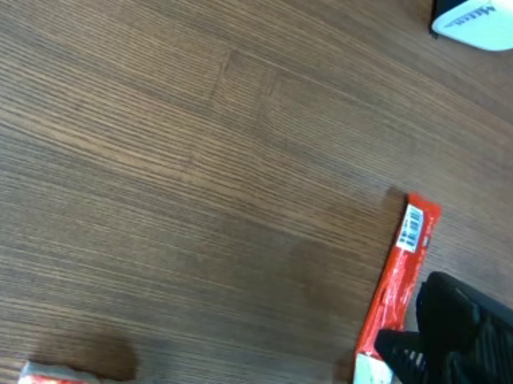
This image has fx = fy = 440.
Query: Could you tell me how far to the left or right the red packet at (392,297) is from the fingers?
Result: 143 mm to the right.
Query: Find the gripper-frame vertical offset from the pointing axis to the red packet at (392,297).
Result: You need 178 mm down.
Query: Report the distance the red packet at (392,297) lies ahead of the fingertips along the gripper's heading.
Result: Close to 175 mm.
